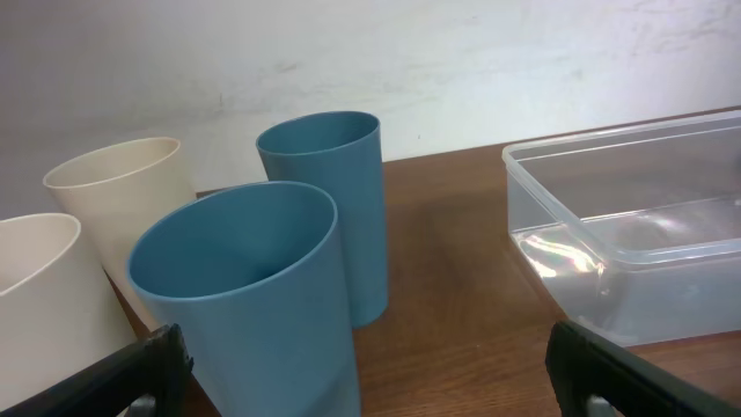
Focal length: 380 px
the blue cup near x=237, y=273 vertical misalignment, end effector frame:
down 6.5 cm
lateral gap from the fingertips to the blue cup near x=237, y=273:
left 8.1 cm
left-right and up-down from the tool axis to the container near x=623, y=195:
right 27.1 cm, down 9.1 cm
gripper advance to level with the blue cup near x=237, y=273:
11.8 cm
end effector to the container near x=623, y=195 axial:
29.7 cm
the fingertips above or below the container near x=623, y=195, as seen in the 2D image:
below
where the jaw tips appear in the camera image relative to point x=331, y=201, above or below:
below
